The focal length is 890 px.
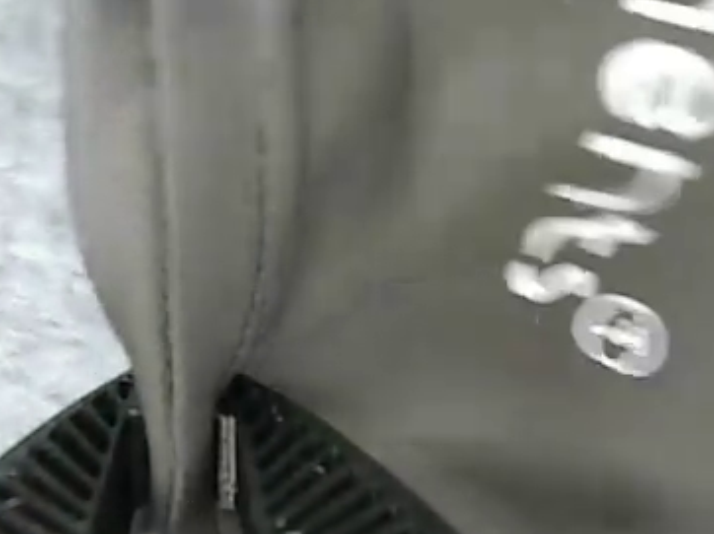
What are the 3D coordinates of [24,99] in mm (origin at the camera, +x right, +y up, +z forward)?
(-49, 25, 128)

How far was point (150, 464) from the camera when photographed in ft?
0.38

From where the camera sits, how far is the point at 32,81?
0.13 metres

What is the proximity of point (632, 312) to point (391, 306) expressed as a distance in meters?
0.04

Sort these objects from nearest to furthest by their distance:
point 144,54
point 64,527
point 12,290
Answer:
point 64,527
point 144,54
point 12,290

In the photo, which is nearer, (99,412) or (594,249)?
(99,412)

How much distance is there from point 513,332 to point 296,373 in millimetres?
35

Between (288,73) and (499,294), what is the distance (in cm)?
4.8

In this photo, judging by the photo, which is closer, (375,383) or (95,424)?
(95,424)

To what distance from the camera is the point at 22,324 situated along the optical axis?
0.475 ft

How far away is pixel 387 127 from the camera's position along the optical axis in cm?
13.1

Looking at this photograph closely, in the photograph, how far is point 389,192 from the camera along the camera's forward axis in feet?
0.44

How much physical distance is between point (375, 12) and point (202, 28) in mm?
24

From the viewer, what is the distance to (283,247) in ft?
0.43

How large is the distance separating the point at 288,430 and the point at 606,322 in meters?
0.06

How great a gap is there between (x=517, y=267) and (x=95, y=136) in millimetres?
67

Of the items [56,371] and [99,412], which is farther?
[56,371]

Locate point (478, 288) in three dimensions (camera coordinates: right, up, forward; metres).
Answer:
(0.019, -0.003, 0.143)

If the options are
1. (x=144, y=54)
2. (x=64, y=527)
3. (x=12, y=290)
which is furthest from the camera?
(x=12, y=290)

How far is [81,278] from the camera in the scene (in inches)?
5.61

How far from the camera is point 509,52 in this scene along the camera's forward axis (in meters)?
0.13

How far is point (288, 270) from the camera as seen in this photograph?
13.4 cm

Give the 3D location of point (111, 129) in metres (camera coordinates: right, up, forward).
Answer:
(-0.035, 0.020, 0.124)
